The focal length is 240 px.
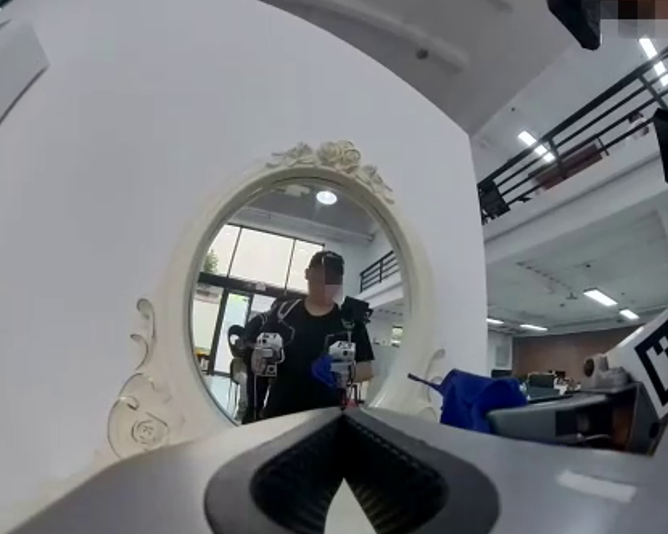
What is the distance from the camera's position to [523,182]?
8.226ft

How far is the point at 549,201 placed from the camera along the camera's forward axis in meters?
1.929

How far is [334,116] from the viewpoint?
25.21 inches

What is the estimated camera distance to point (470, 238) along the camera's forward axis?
69.4 cm

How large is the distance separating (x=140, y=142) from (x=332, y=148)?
460 mm

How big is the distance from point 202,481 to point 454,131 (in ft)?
3.858

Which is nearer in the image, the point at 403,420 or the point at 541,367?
the point at 403,420

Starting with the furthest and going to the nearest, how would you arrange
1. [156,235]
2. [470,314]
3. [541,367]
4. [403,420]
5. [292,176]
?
[541,367] > [470,314] > [292,176] > [156,235] > [403,420]

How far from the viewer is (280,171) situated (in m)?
0.511

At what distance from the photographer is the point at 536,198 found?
2.092 m

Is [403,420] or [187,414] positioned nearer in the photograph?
[403,420]

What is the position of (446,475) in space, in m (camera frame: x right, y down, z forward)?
(0.031, 0.057, 0.049)

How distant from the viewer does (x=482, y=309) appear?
63.2cm

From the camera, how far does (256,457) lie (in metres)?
0.061

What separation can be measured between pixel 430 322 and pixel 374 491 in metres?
0.476

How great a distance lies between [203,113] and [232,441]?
2.339ft

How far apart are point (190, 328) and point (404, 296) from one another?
450 mm

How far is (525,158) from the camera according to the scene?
2521 millimetres

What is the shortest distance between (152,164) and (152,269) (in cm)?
25.5

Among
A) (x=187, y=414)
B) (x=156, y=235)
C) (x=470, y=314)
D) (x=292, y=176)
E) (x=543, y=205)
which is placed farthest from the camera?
(x=543, y=205)

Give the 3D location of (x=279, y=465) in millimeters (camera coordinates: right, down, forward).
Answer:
(-17, 61, 60)

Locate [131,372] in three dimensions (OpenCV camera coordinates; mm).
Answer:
(-351, 174, 325)

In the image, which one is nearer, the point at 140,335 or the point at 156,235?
the point at 140,335
